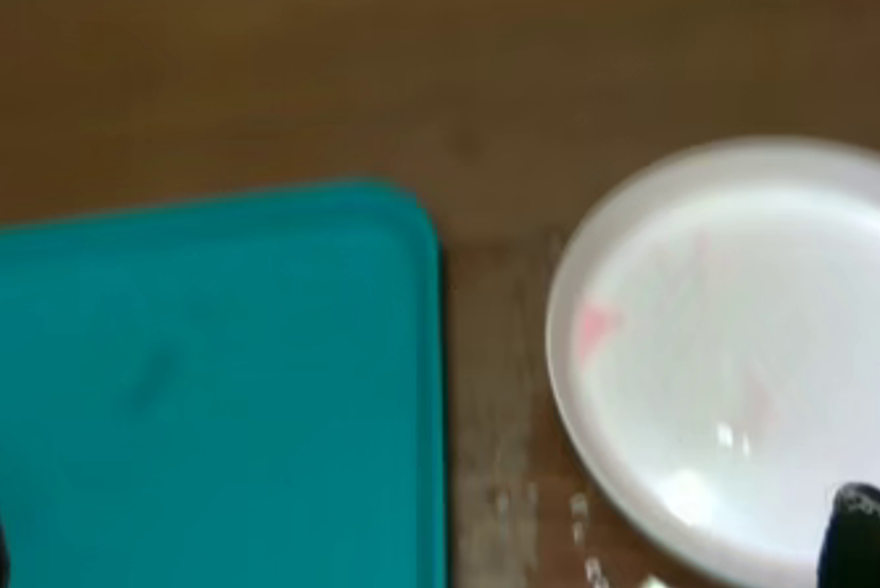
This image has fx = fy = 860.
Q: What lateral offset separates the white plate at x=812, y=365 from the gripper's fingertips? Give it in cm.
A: For the white plate at x=812, y=365: 15.8 cm to the right.
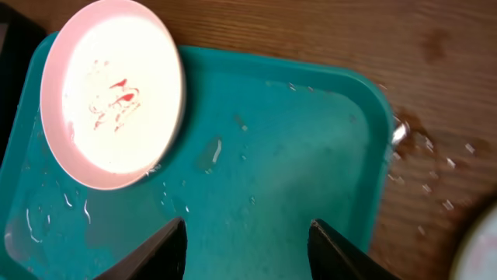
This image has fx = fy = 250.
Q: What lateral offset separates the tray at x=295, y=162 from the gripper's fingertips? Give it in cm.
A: For the tray at x=295, y=162: 3.9 cm to the right.
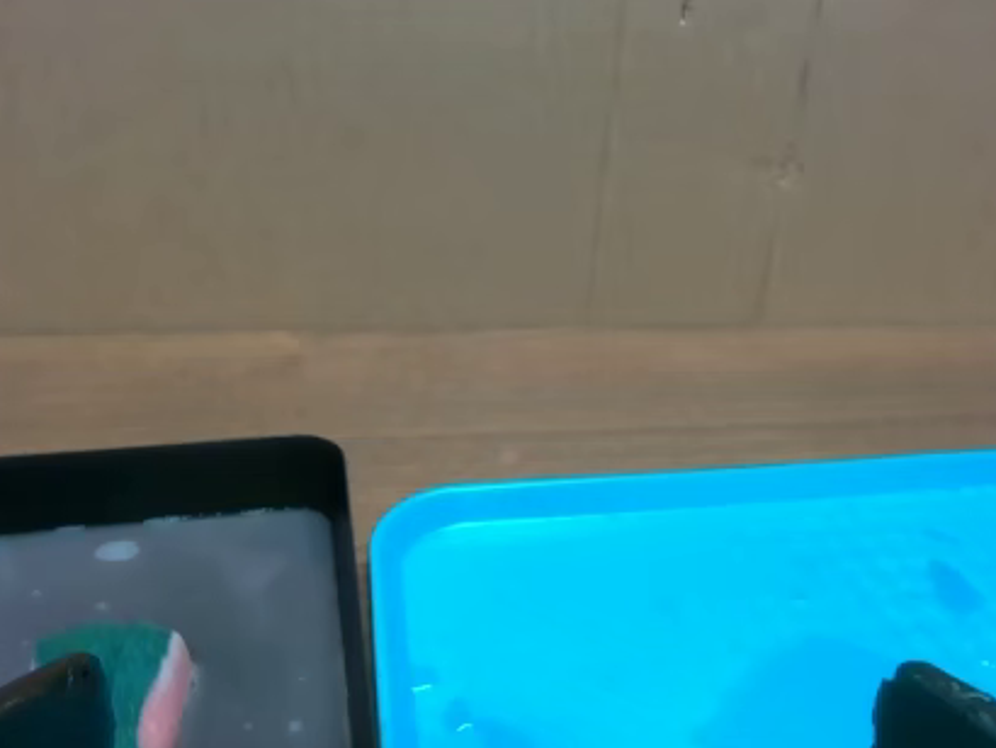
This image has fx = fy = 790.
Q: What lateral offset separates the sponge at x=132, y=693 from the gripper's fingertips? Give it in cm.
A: For the sponge at x=132, y=693: 12.3 cm to the left.
